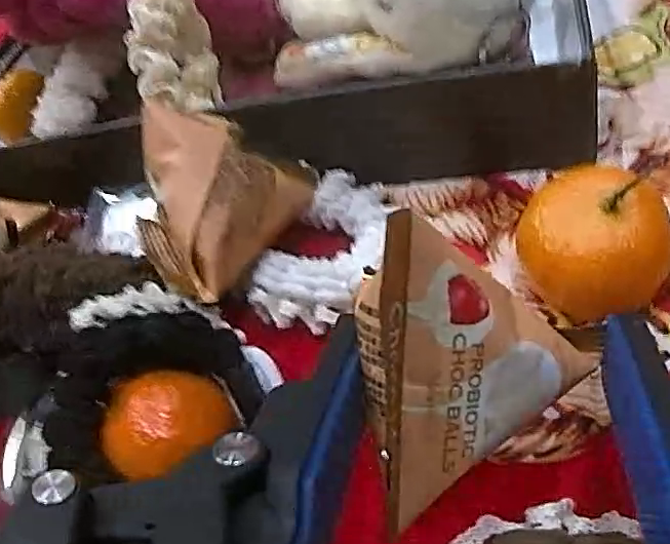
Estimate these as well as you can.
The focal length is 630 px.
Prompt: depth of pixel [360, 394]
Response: 10.8 cm

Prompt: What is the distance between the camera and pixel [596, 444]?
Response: 12.9 cm

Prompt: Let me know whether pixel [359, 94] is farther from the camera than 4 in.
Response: yes

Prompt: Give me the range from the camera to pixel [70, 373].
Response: 14.9 cm

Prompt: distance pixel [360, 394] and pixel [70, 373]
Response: 8.2 cm

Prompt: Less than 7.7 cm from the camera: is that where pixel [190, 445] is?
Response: no

